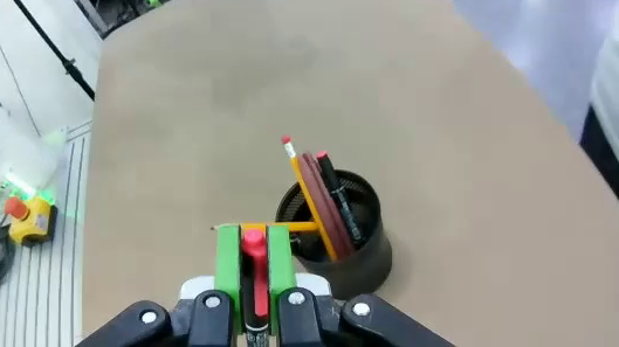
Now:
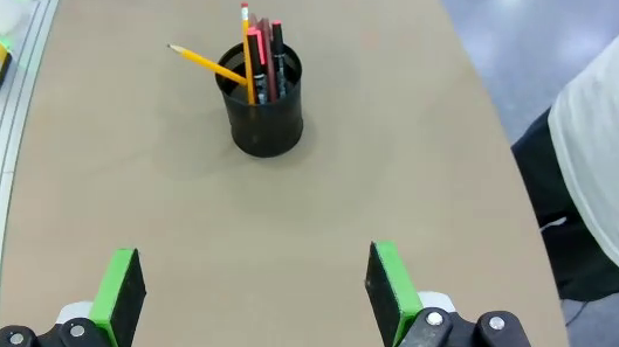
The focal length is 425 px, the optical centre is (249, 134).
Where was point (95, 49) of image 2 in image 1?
[138, 200]
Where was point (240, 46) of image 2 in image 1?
[296, 186]
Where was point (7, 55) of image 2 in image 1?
[52, 208]
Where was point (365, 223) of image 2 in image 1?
[484, 346]
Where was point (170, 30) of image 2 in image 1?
[214, 164]
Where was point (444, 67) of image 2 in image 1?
[525, 128]
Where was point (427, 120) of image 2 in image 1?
[525, 201]
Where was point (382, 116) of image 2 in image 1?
[475, 212]
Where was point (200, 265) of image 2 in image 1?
out of view
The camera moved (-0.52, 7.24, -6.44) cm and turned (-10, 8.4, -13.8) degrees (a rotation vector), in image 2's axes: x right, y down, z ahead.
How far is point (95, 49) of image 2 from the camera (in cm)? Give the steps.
Same point in image 1: (138, 200)
Lens distortion: too large to triangulate
Depth: about 58.4 cm
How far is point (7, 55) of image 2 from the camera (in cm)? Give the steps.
Same point in image 1: (52, 208)
Lens distortion: too large to triangulate
Depth: about 79.2 cm
